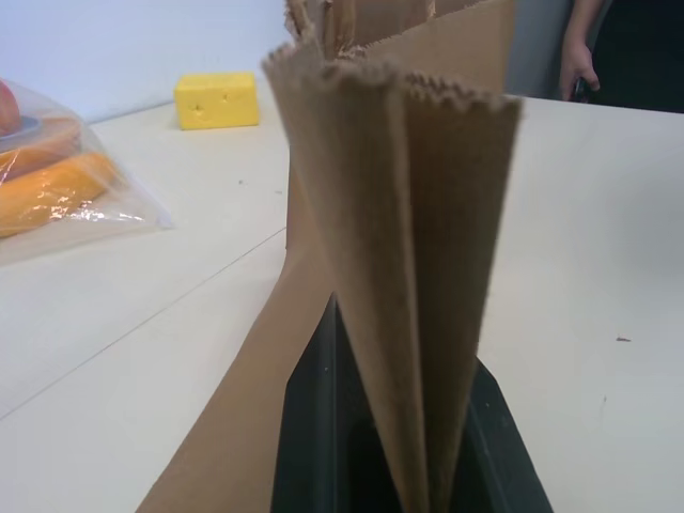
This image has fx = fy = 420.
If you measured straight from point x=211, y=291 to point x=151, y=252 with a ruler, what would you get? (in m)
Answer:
0.069
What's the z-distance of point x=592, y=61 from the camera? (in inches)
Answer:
34.5
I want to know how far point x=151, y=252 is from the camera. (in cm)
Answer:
29.9
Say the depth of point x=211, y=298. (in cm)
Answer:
25.7
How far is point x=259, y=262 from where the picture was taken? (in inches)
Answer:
11.3
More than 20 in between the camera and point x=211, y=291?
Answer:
No.
